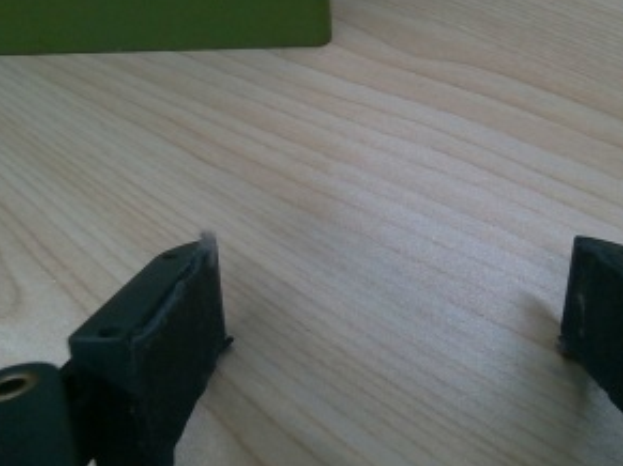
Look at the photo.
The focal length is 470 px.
Q1. Point to a green box, then give the depth in cm.
A1. (x=116, y=11), 18.9 cm

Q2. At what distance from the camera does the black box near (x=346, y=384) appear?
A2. not in view

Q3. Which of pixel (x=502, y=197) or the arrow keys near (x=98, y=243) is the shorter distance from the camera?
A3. not in frame

